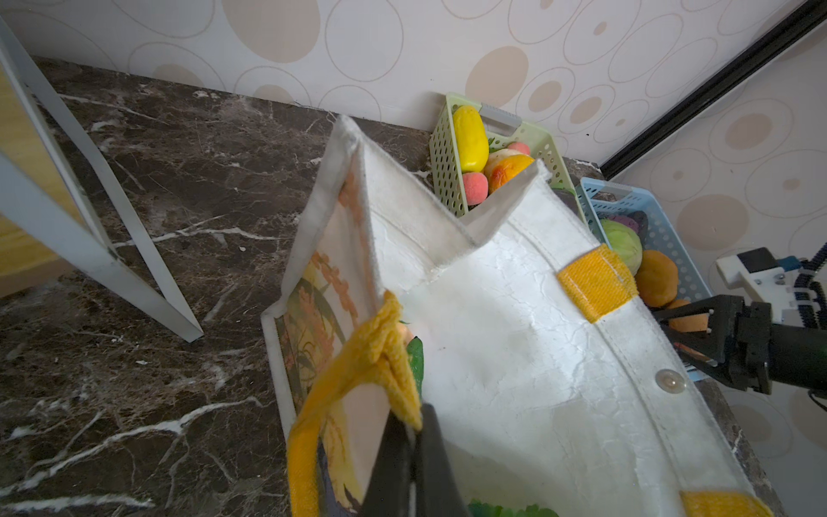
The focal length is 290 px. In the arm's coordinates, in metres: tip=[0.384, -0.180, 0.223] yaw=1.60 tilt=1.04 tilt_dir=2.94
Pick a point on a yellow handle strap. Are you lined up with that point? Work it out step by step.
Yellow handle strap: pixel (371, 359)
Where the gripper would land if lowered vertically: (320, 436)
Gap right in the image ≈ -0.018 m, ignoring height (the point only appears right of the landing spot because of the viewpoint)
Gap up in the image ≈ 0.016 m
Image right, in the arm's axes = (cos(yaw), sin(yaw)) = (cos(1.60), sin(1.60)) = (-0.029, 1.000)
Image up, in the arm's axes = (-sin(yaw), cos(yaw)) = (-1.000, -0.029)
Move = gap right × image right + gap up × image up = -0.018 × (-0.029, 1.000) + 0.016 × (-1.000, -0.029) = (-0.015, -0.018) m
Target = tip + move = (0.384, -0.180) + (-0.015, -0.018) = (0.369, -0.198) m
Distance to move = √((-0.015)² + (-0.018)²) = 0.023 m
Lined up (within 0.02 m)? 0.023 ≥ 0.02, so no
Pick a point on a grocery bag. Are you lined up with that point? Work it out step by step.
Grocery bag: pixel (578, 426)
Where the gripper would land if lowered vertically: (320, 436)
Gap right in the image ≈ 0.186 m
Gap up in the image ≈ 0.005 m
Image right, in the arm's axes = (cos(yaw), sin(yaw)) = (cos(1.60), sin(1.60)) = (-0.029, 1.000)
Image up, in the arm's axes = (-sin(yaw), cos(yaw)) = (-1.000, -0.029)
Move = gap right × image right + gap up × image up = 0.186 × (-0.029, 1.000) + 0.005 × (-1.000, -0.029) = (-0.010, 0.186) m
Target = tip + move = (0.384, -0.180) + (-0.010, 0.186) = (0.374, 0.006) m
Distance to move = √((-0.010)² + 0.186²) = 0.186 m
Lined up (within 0.02 m)? 0.186 ≥ 0.02, so no
